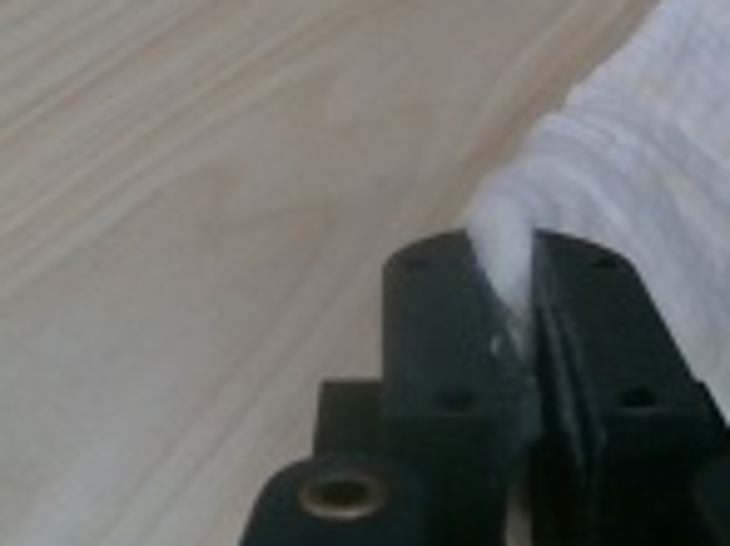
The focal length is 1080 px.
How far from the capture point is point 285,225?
0.21 m

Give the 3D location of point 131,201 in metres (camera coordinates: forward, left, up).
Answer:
(0.208, 0.045, 0.014)

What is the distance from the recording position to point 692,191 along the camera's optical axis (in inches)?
9.71

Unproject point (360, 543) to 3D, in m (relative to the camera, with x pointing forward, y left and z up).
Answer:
(0.067, 0.000, -0.017)

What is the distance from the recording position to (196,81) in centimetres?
23.0

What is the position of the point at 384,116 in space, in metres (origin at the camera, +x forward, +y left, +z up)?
(0.240, -0.005, 0.035)

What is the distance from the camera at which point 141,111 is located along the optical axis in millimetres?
221

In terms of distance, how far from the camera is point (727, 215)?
0.807 feet

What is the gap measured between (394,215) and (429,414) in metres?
0.15

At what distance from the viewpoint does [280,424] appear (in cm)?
19.1

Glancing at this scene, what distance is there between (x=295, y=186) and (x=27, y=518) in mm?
85

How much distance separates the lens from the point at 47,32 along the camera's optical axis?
0.23 metres

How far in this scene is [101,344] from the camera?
190mm

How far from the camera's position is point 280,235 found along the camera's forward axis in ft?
0.70

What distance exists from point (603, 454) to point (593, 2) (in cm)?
23.2
